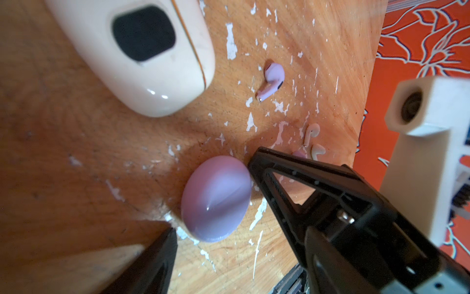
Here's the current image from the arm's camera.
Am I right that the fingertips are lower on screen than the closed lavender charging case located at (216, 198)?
Yes.
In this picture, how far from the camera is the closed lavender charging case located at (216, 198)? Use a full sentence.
Measured from the camera, the closed lavender charging case is 3.6 inches away.
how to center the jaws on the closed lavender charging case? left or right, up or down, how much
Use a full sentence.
Lining up the fingers on the closed lavender charging case means moving them 0.5 inches left and 0.8 inches up.
